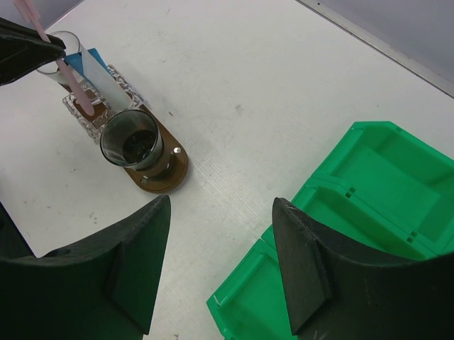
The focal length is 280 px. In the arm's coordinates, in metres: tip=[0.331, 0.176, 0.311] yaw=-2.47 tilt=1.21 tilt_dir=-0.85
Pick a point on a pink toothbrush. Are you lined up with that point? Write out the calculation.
Pink toothbrush: pixel (29, 10)
Going straight down, the gripper lands at: (246, 245)
Error right in the image ≈ -0.206 m
Error up in the image ≈ 0.218 m
Image right, in the arm's axes = (cos(yaw), sin(yaw)) = (cos(-2.47), sin(-2.47)) = (-0.783, -0.622)
Image up, in the arm's axes = (-sin(yaw), cos(yaw)) = (0.622, -0.783)
Move = error right * image right + error up * image up = -0.206 * (-0.783, -0.622) + 0.218 * (0.622, -0.783) = (0.297, -0.043) m
New position = tip + move = (0.331, 0.176) + (0.297, -0.043) = (0.628, 0.133) m
Length of the move = sqrt(0.297^2 + (-0.043)^2) = 0.300 m
Lined up (within 0.02 m)? 0.300 >= 0.02, so no
